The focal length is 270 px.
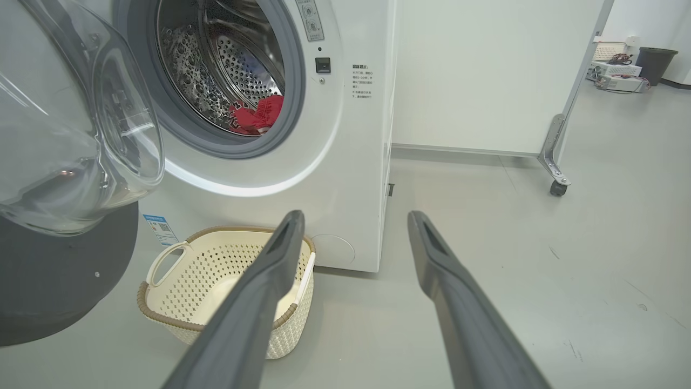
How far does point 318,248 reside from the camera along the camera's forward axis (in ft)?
1.895

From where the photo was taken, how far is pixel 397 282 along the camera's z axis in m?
0.607

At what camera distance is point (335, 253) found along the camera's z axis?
57.7 cm

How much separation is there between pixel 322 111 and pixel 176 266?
0.402 metres

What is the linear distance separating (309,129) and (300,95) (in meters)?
0.056

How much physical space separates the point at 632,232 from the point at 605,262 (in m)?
0.192

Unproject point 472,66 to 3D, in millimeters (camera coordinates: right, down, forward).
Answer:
(403, -398, 834)

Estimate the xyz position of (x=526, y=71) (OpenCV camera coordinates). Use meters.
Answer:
(0.564, -0.377, 0.808)

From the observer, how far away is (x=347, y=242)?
1.813ft

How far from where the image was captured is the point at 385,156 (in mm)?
463

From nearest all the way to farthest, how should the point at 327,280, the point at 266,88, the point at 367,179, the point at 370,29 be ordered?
1. the point at 370,29
2. the point at 367,179
3. the point at 327,280
4. the point at 266,88

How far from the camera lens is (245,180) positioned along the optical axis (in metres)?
0.524

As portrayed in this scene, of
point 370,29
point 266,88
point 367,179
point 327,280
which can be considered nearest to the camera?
point 370,29

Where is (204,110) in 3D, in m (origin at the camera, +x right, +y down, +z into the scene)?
(-0.296, -0.173, 0.555)

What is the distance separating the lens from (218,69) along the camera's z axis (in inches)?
28.08

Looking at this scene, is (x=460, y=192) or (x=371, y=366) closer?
(x=371, y=366)

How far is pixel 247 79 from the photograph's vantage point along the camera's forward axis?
741mm

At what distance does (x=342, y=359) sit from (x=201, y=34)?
80.7cm

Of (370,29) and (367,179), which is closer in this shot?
(370,29)

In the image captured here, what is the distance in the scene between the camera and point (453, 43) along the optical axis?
0.806 meters

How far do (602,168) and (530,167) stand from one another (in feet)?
0.920

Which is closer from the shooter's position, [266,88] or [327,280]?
[327,280]

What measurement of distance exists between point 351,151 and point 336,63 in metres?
0.129
